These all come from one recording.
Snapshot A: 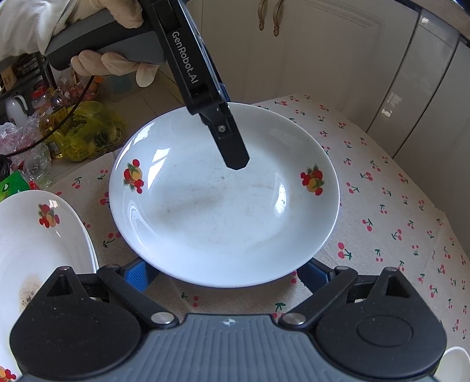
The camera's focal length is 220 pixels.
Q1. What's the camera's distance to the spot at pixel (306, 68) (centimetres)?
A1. roughly 49.4 cm

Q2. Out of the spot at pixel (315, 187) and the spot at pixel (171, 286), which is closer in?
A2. the spot at pixel (171, 286)

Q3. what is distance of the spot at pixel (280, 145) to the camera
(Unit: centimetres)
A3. roughly 18.8 cm

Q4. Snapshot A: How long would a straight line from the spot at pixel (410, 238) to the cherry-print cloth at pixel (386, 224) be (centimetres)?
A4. roughly 3.7 cm

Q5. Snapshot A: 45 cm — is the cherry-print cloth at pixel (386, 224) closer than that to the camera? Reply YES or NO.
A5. YES

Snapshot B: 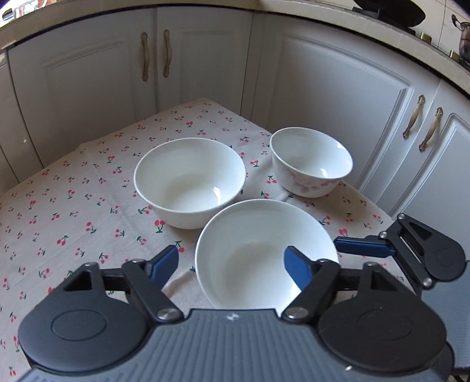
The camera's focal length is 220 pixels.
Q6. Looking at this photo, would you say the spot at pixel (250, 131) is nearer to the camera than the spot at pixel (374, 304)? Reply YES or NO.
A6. NO

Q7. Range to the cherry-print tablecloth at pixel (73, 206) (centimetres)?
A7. roughly 22.8 cm

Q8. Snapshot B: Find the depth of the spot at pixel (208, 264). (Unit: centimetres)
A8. roughly 15.9 cm

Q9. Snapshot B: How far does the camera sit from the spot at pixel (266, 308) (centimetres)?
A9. roughly 17.6 cm

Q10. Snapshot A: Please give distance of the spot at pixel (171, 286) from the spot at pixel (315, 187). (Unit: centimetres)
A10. roughly 12.7 cm

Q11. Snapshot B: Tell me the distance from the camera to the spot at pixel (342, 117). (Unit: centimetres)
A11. roughly 58.4 cm

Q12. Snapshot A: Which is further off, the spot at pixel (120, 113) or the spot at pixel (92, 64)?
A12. the spot at pixel (120, 113)

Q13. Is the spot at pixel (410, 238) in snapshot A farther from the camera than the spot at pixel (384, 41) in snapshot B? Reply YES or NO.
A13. NO

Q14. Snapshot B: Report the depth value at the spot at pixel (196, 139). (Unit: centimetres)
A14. roughly 24.5 cm

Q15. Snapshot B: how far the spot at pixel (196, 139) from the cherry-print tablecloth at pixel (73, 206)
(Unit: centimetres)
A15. roughly 18.2 cm

